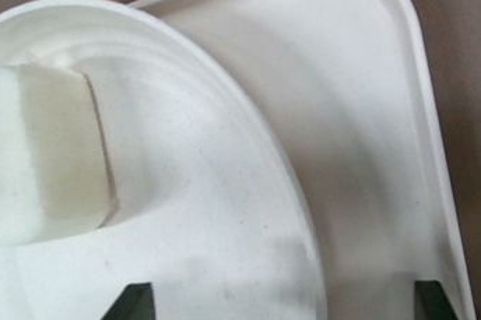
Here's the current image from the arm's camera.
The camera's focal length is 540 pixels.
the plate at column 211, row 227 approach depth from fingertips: 3.1 cm
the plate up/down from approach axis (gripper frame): up 1.2 cm
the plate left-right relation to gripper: left
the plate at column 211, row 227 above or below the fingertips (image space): above
